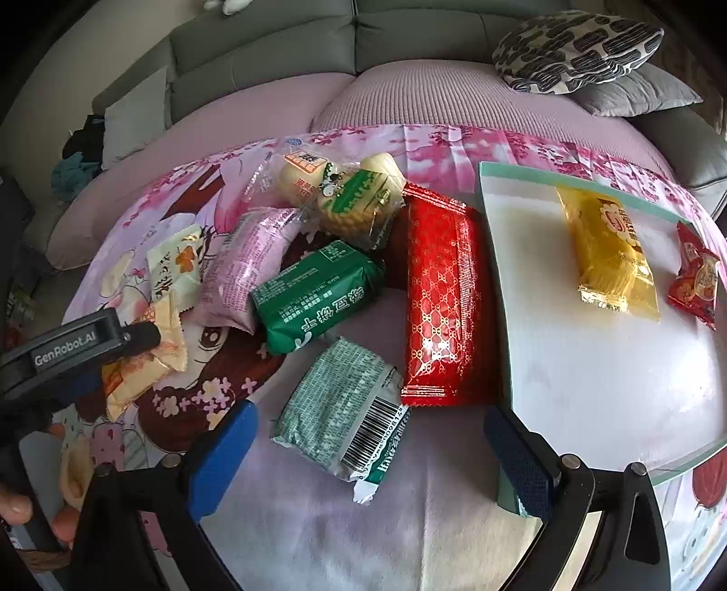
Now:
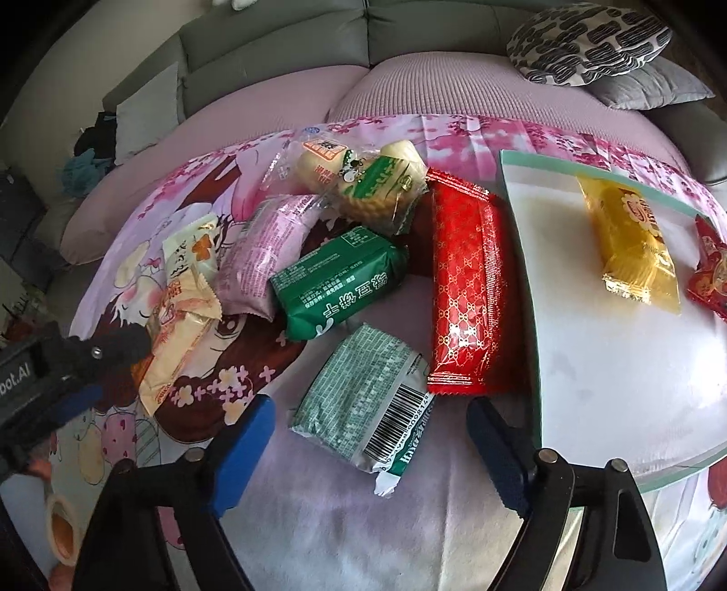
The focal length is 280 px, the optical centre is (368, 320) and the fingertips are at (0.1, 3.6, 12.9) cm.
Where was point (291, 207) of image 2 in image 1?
[271, 221]
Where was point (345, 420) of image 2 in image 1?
[323, 431]
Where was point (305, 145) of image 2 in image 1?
[286, 158]
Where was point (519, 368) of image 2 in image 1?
[495, 378]
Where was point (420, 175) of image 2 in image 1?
[398, 189]
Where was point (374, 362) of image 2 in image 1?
[350, 375]
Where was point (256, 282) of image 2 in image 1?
[237, 296]
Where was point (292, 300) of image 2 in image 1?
[271, 314]
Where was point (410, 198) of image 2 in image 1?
[387, 213]
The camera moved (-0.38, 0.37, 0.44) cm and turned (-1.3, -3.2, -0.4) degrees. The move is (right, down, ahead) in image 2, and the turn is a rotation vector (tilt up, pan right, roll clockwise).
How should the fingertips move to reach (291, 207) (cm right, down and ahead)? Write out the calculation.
Same point in image 1: (271, 221)
Lens distortion: small
With the camera's turn undone = (271, 221) rotated by (1.3, 3.2, 0.4) degrees = (288, 215)
Disparity in y = 215 − 207 = 8 px, too small to triangulate
Estimated depth ≈ 17.1 cm
Right of the camera ≈ -5.2 cm
Down from the camera ≈ -7.5 cm
From the fingertips = (right, down, depth) − fingertips = (-5.2, -7.5, 17.1) − (0.1, 3.6, 12.9) = (-5.3, -11.1, 4.2) cm
Between the fingers? no
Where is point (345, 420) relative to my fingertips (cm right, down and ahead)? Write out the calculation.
Same point in image 1: (323, 431)
Lens distortion: small
With the camera's turn undone = (323, 431) rotated by (1.3, 3.2, 0.4) degrees = (338, 423)
Disparity in x = 338 − 345 = -7 px, too small to triangulate
Estimated depth ≈ 11.2 cm
Right of the camera ≈ -1.0 cm
Down from the camera ≈ 4.2 cm
From the fingertips = (right, down, depth) − fingertips = (-1.0, 4.2, 11.2) − (0.1, 3.6, 12.9) = (-1.1, 0.6, -1.7) cm
Between the fingers? yes
